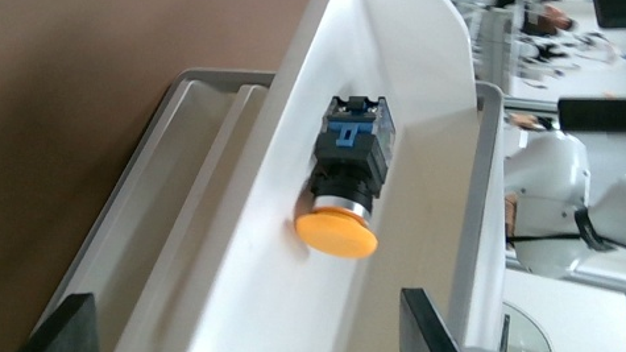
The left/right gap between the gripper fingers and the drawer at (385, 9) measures 2.9 in to the right.
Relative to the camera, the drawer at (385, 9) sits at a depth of 12.6 in.
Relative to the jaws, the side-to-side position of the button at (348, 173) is 1.7 in to the right.
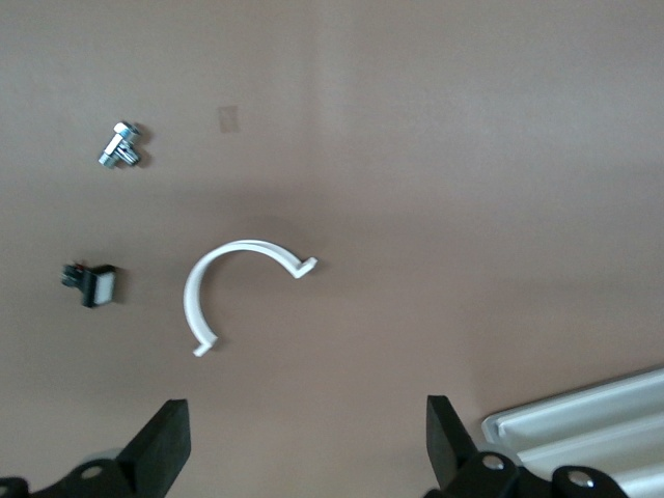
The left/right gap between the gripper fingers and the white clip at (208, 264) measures 5.8 in to the left.
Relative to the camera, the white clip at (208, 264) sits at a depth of 19.6 in.
